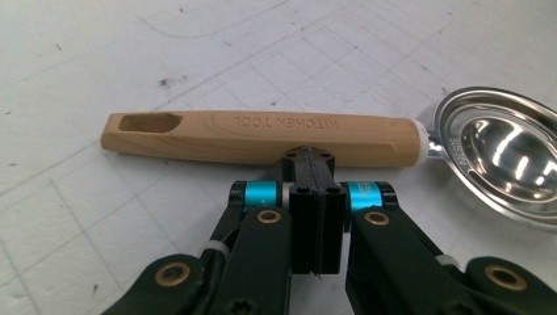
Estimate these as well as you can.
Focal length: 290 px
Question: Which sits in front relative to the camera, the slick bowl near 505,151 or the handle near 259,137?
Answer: handle

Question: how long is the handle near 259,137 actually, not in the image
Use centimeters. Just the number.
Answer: 12.3

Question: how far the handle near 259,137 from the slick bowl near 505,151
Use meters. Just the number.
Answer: 0.117

